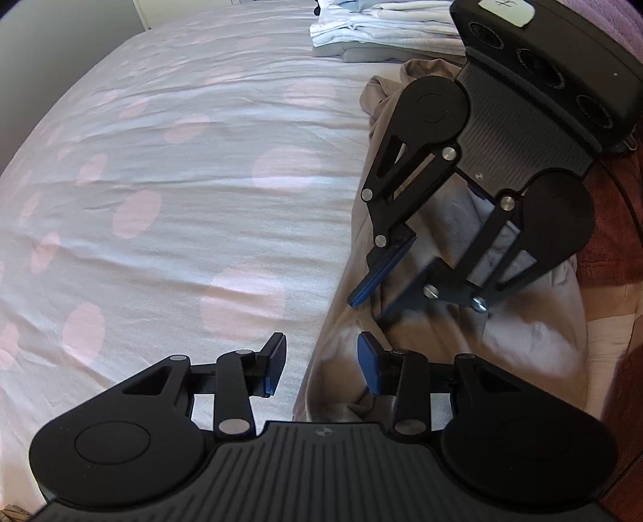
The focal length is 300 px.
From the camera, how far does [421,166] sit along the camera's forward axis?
15.0cm

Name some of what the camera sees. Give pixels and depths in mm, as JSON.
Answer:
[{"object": "bedsheet", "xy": [181, 180], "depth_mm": 298}, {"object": "crumpled beige garment", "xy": [422, 341], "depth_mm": 188}]

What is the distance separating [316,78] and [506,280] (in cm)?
38.1

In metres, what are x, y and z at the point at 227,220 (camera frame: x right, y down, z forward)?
(-0.089, -0.043, 0.265)

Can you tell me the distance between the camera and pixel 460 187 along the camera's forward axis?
0.255 m

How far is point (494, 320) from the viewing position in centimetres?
20.2

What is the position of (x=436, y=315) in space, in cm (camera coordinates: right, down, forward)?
(7.8, 3.3, 19.6)

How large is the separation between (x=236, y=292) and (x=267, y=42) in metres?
0.516

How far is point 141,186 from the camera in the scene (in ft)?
0.996

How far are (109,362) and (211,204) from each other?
7.14 inches

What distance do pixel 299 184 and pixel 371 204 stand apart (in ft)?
0.438

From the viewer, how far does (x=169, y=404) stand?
6.1cm

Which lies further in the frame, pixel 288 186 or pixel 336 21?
pixel 336 21

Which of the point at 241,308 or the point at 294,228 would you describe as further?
the point at 294,228

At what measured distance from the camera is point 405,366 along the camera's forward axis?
0.288ft

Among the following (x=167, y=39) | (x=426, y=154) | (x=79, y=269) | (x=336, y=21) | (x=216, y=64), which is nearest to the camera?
(x=426, y=154)

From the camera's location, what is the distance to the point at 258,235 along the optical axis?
0.833ft

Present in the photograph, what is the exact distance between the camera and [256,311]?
22.3cm
